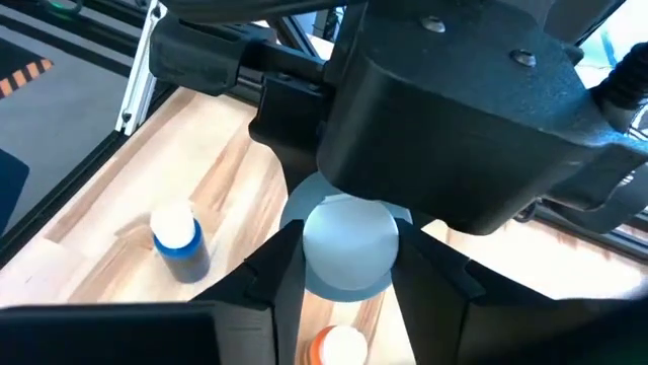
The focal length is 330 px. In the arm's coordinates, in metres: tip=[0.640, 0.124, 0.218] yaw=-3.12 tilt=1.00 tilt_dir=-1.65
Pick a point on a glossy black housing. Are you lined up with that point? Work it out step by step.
Glossy black housing: pixel (457, 121)
Where the gripper would land, going straight down: (354, 235)
Offset right in the picture ≈ 0.004 m
Offset up in the picture ≈ -0.008 m (as if seen from straight overhead; perspective puts the point's pixel above the landing spot)
Picture right, in the arm's axes = (cos(yaw), sin(yaw)) = (cos(-3.12), sin(-3.12)) = (-1.000, -0.022)
Picture up, in the arm's axes = (-sin(yaw), cos(yaw)) = (0.022, -1.000)
Move = offset right * picture right + offset up * picture up = 0.004 * (-1.000, -0.022) + (-0.008) * (0.022, -1.000) = (-0.004, 0.008) m
Goal = tip + move = (0.640, 0.124) + (-0.004, 0.008) = (0.636, 0.132) m
Distance to move = sqrt((-0.004)^2 + 0.008^2) = 0.009 m
Lined up (within 0.02 m)? 0.009 < 0.02, so yes
